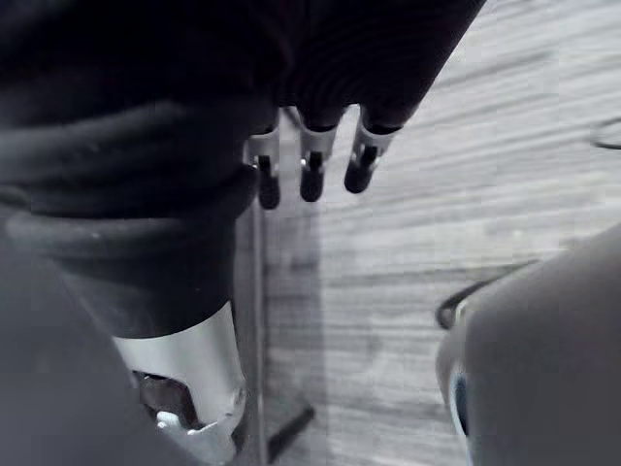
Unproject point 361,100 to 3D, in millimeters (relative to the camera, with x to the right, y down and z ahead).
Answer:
(19, -47, 95)

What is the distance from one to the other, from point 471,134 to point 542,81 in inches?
5.17

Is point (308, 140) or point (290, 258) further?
point (290, 258)

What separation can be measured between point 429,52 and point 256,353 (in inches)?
29.62

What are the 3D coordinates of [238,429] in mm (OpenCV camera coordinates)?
(-21, 59, 93)

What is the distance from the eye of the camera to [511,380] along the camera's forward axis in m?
0.14

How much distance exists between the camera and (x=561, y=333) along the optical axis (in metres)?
0.13

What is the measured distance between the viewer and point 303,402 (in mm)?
666

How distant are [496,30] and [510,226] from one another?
0.36m

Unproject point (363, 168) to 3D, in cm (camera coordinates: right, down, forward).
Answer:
(3.3, -4.1, 15.8)

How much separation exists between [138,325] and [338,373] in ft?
2.08

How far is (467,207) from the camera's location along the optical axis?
535 mm

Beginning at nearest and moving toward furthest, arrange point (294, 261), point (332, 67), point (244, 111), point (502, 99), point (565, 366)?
1. point (244, 111)
2. point (332, 67)
3. point (565, 366)
4. point (502, 99)
5. point (294, 261)

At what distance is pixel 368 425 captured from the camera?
0.59 metres

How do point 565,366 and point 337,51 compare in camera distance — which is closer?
point 337,51

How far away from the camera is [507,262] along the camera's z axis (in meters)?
0.50

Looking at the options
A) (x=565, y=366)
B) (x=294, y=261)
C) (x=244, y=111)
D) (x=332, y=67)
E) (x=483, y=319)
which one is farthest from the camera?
(x=294, y=261)

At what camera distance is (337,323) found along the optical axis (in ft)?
2.10

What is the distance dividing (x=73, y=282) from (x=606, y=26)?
75.6cm

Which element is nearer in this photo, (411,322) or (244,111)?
(244,111)

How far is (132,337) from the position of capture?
67mm

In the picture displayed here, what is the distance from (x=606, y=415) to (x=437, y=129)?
0.53 meters

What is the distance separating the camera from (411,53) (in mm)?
75
